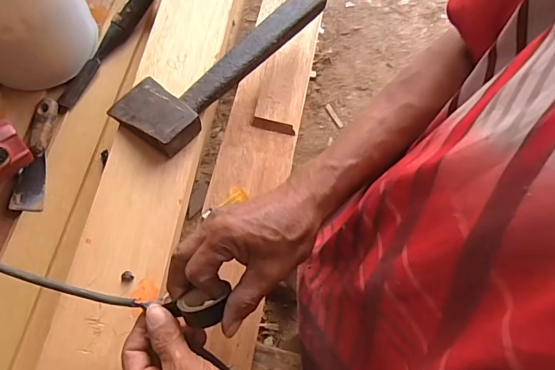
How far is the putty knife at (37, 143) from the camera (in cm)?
56.2
